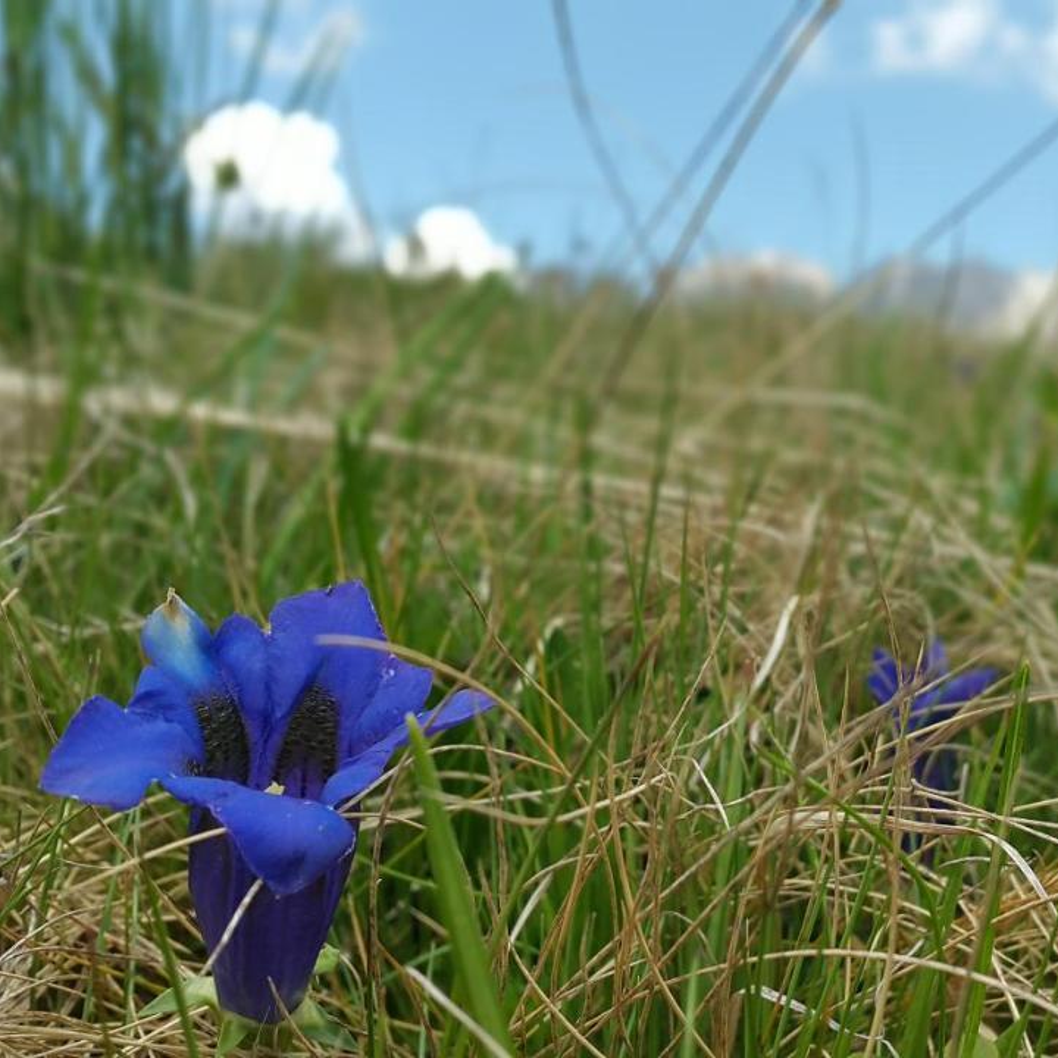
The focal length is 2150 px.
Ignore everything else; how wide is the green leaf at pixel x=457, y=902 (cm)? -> 0.4 cm
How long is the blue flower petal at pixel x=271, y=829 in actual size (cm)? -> 2.4 cm
